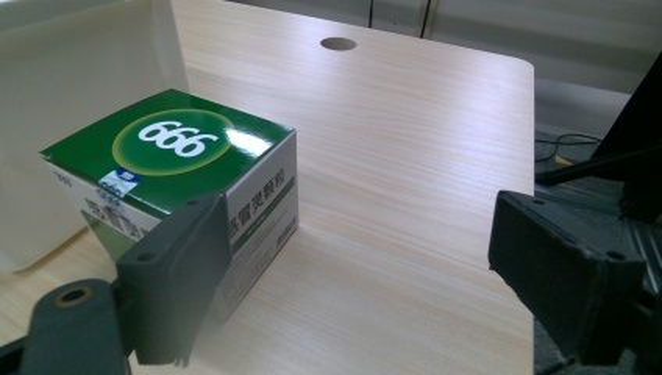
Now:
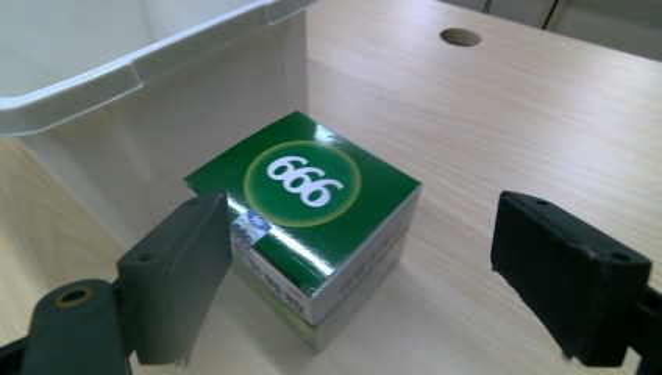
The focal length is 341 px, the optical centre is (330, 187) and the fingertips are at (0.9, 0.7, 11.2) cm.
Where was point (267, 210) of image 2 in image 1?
[138, 165]
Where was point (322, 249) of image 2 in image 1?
[196, 188]
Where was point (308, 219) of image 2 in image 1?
[181, 167]
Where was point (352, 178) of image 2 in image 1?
[226, 131]
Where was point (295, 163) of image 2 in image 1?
[169, 126]
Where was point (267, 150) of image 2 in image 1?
[139, 119]
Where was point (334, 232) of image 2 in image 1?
[209, 173]
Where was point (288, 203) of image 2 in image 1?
[160, 158]
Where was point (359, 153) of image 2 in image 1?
[234, 113]
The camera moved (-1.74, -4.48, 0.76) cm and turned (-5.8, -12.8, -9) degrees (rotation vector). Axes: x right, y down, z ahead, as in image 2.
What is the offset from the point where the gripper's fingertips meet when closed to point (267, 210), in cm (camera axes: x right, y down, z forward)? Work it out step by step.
Same point in image 1: (138, 165)
Lens distortion: small
Without the rotation = (138, 165) rotated by (5.8, 12.8, 9) degrees = (234, 112)
Parallax in y = 112 - 210 = -98 px
Pixels from centre = 112 - 187 = -75 px
Depth = (focal length * move down - pixels from centre * move ahead) / parallax = (341 * (-4.48) - (-75) * 0.76) / (-98) = (-1527.68 - (-57)) / (-98) = -1470.68 / (-98) = 15.0 cm
Right of the camera = (x - centre x) * depth / focal length = (267 - 330) * 15.0 / 341 = -2.8 cm
Down from the camera = (y - centre y) * depth / focal length = (210 - 187) * 15.0 / 341 = 1.0 cm
From the fingertips = (right, down, depth) - fingertips = (-2.8, 1.0, 15.0) - (0.9, 0.7, 11.2) = (-3.7, 0.3, 3.8) cm
Between the fingers? no
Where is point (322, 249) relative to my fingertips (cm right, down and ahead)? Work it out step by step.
Same point in image 1: (196, 188)
Lens distortion: small
Without the rotation = (196, 188) rotated by (5.8, 12.8, 9) degrees = (281, 140)
Parallax in y = 140 - 249 = -109 px
Pixels from centre = 140 - 187 = -47 px
Depth = (focal length * move down - pixels from centre * move ahead) / parallax = (341 * (-4.48) - (-47) * 0.76) / (-109) = (-1527.68 - (-35.72)) / (-109) = -1491.96 / (-109) = 13.7 cm
Right of the camera = (x - centre x) * depth / focal length = (322 - 330) * 13.7 / 341 = -0.3 cm
Down from the camera = (y - centre y) * depth / focal length = (249 - 187) * 13.7 / 341 = 2.5 cm
From the fingertips = (right, down, depth) - fingertips = (-0.3, 2.5, 13.7) - (0.9, 0.7, 11.2) = (-1.2, 1.8, 2.5) cm
Between the fingers? no
